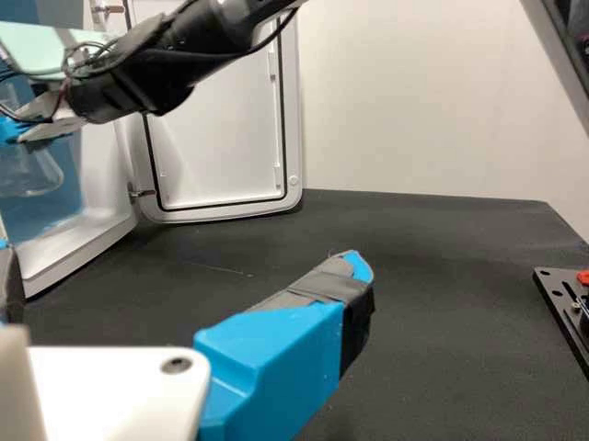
how much further is the spot at pixel (74,15) than the spot at pixel (440,307) from the cam
about 12.5 cm
Need depth of the spot at pixel (459,184) from the camera.
about 77.0 cm
Work out which of the spot at pixel (388,419) and the spot at pixel (351,237) is closer to the camera.
the spot at pixel (388,419)
